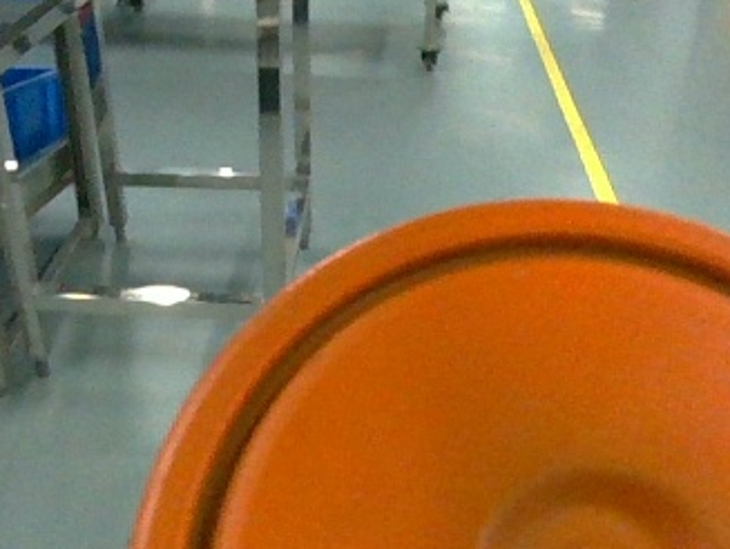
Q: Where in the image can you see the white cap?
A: I'd need a view that shows the white cap, and this one doesn't.
Q: Distance of the surface at x=16, y=326 from the lens?
A: I'd estimate 177.0 centimetres.
Q: How far apart, point to point, are the surface at x=552, y=514 and the orange cap near x=588, y=545?
A: approx 0.4 centimetres
